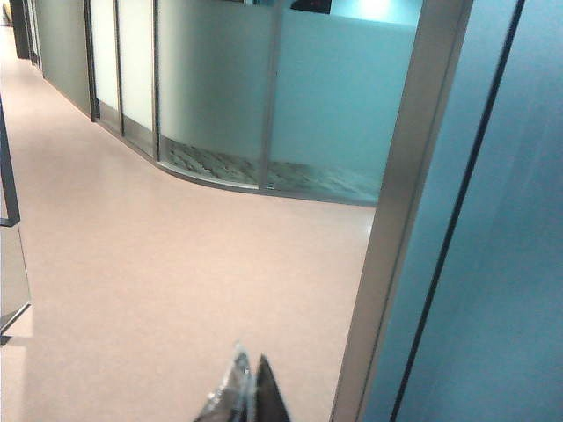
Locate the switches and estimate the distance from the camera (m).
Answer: I'd need a view that shows the switches, and this one doesn't.
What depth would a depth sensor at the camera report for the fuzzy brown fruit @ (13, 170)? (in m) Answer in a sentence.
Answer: This image doesn't seem to have a fuzzy brown fruit in it.
